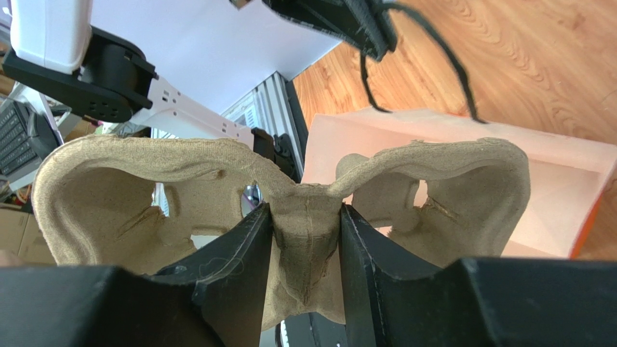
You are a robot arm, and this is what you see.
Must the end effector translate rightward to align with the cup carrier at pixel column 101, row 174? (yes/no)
No.

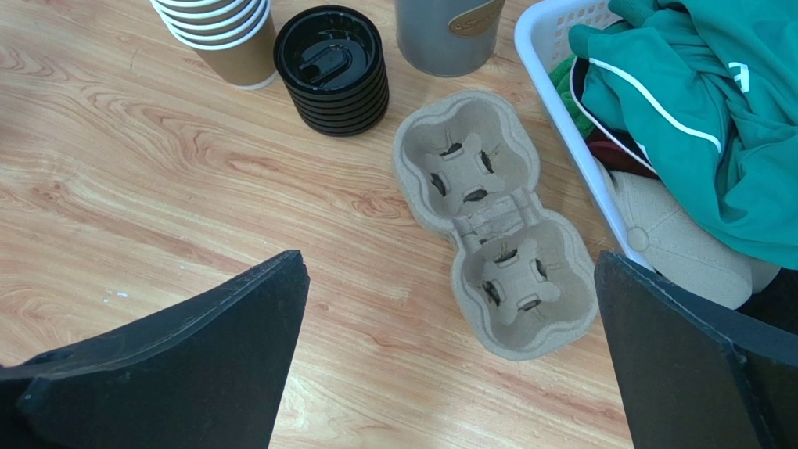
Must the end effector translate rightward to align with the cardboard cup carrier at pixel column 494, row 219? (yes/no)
Yes.

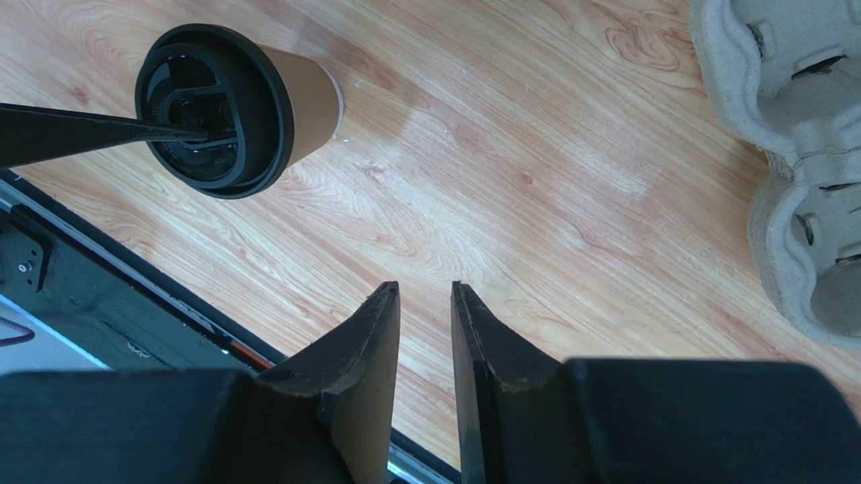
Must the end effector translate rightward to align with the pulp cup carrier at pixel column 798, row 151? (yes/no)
Yes.

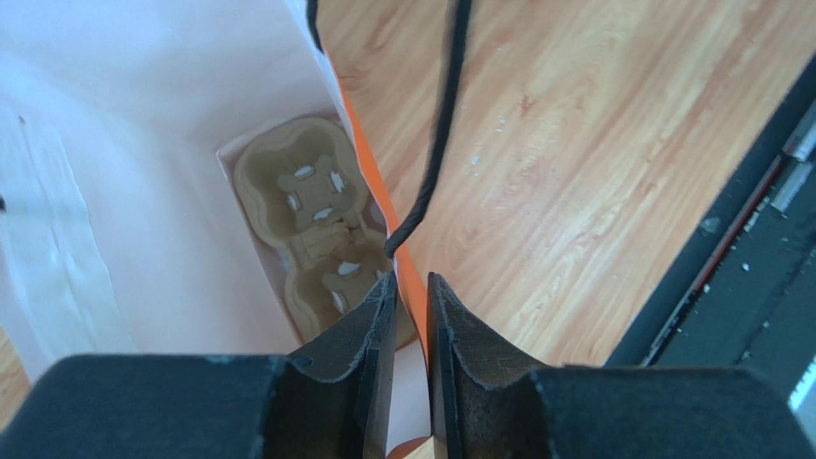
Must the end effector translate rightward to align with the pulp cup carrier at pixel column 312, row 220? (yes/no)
No.

